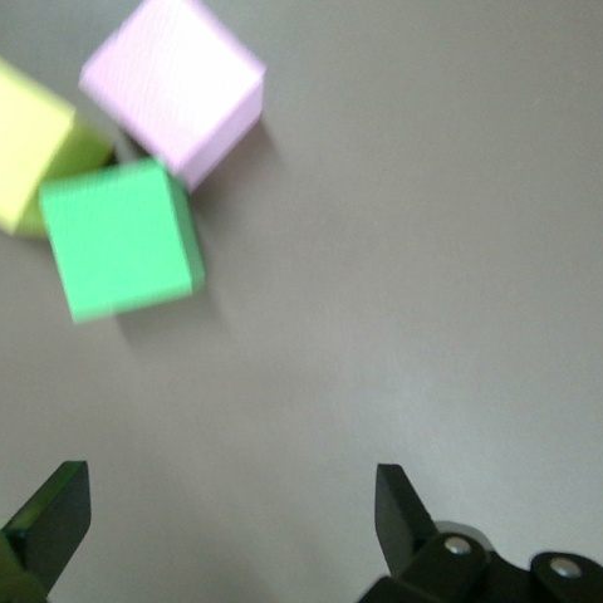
Q1. For 'the gripper does not have the green block at (121, 226) on its ___ side' to be accurate in the camera view, which word goes in the blank, right or left?
A1. right

Q2. Which side of the image, right or left, is nearer to the green block at (121, 226)?
A2. left

